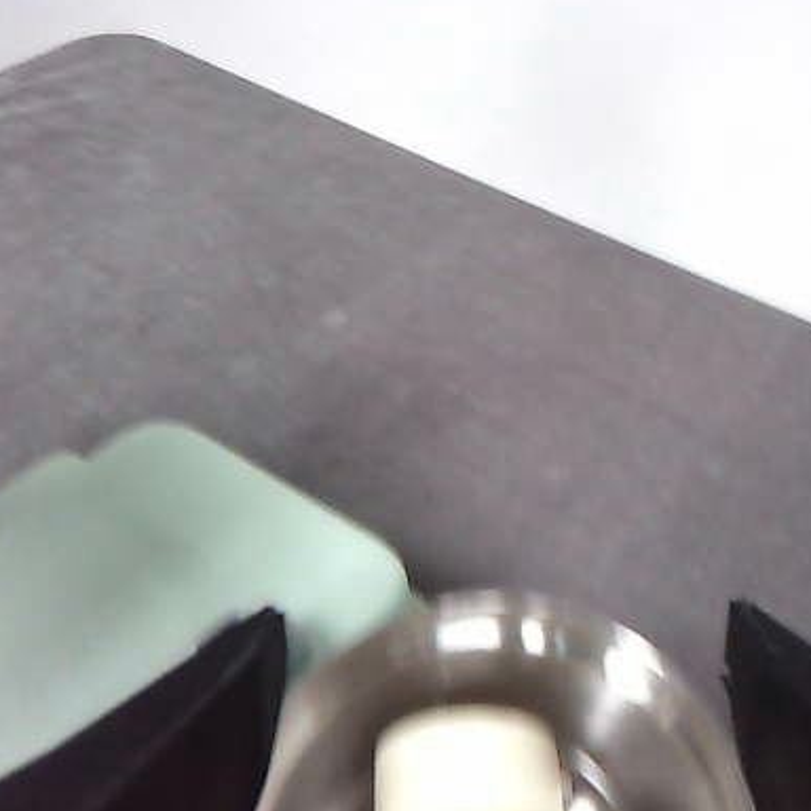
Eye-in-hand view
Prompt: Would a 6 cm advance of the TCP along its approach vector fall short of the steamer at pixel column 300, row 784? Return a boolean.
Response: true

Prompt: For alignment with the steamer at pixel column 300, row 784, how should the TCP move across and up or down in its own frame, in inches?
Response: 2.5 in left; 5.7 in down

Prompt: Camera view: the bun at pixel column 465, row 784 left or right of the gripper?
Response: left

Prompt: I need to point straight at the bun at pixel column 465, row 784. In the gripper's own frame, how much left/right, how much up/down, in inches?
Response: 0.5 in left; 5.7 in down

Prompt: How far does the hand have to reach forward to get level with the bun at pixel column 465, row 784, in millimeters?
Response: about 132 mm

